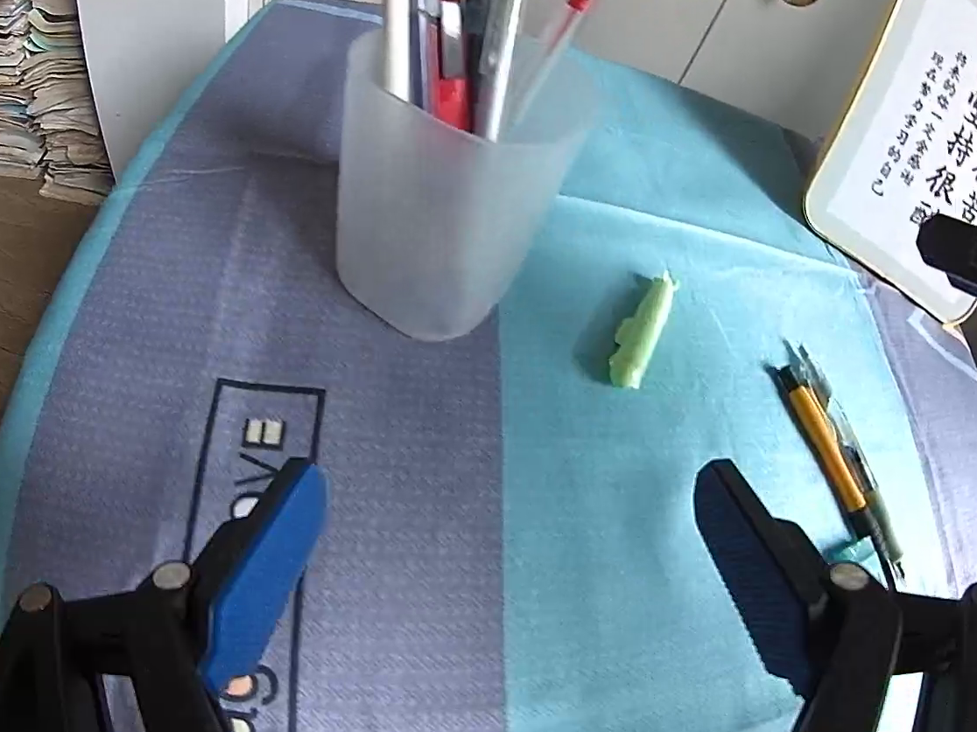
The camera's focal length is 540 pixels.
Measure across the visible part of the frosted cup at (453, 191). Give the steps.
Real span ≈ 6.6 cm
Opposite edges: (339, 176), (549, 205)
Apparent span = √((549 - 339)² + (205 - 176)²) = 212 px
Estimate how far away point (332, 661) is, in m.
0.127
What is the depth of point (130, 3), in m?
0.425
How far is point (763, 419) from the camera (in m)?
0.227
